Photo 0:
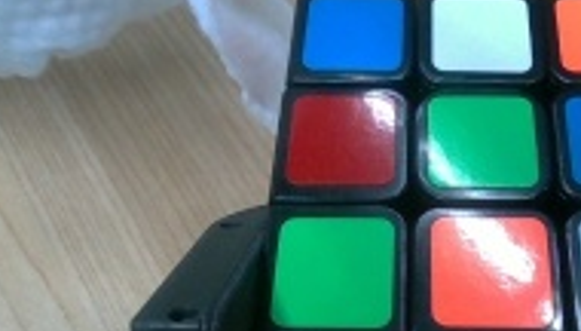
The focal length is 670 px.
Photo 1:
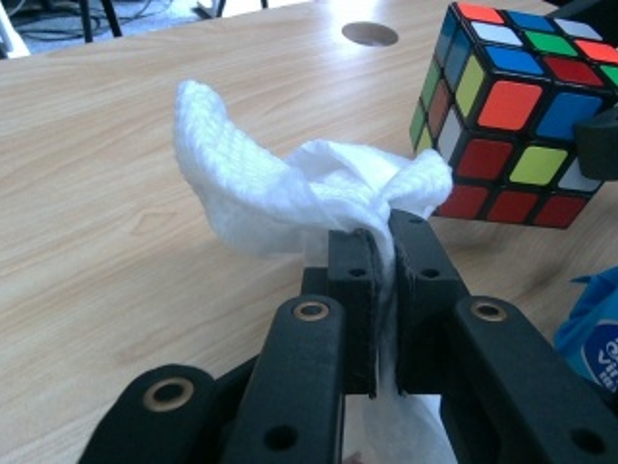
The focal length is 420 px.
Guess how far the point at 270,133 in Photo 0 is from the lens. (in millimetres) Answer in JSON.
{"result_mm": 165}

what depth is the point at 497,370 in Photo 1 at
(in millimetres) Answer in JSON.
{"result_mm": 54}

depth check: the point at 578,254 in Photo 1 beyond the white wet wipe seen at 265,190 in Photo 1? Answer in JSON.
{"result": true}

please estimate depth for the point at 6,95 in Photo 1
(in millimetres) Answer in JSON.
{"result_mm": 265}

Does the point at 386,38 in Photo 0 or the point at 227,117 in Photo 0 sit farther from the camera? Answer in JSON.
{"result": "point at 227,117 in Photo 0"}

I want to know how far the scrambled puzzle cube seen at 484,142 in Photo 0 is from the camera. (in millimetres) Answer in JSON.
{"result_mm": 77}

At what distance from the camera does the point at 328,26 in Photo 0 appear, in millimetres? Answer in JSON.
{"result_mm": 90}

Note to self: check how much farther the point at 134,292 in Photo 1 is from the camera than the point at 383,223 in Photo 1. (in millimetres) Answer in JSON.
{"result_mm": 83}

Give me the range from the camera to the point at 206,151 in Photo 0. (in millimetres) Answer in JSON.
{"result_mm": 166}

